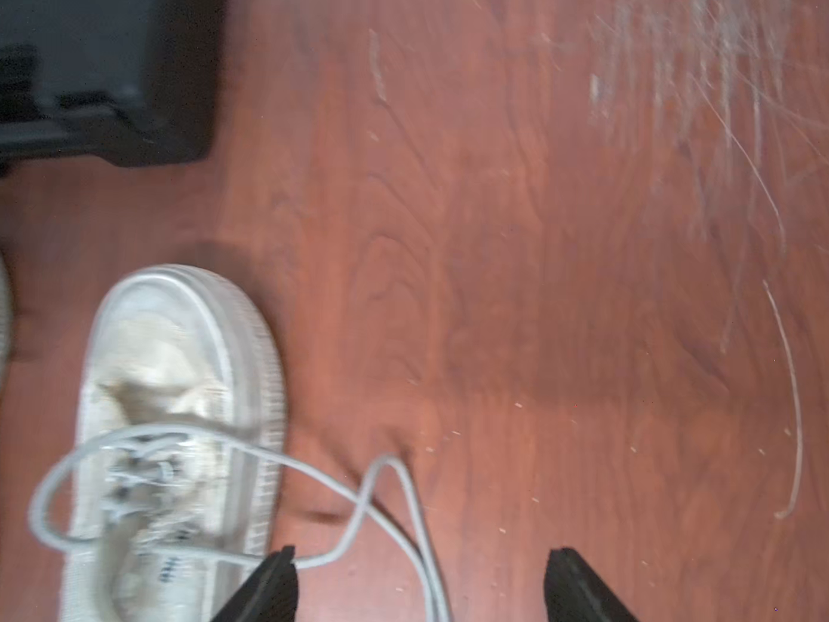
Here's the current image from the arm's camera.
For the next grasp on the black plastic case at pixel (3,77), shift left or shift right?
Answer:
left
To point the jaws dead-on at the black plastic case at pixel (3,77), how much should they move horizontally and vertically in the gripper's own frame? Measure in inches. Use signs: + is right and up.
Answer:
-10.3, 4.6
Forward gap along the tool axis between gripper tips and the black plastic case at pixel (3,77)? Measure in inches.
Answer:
8.9
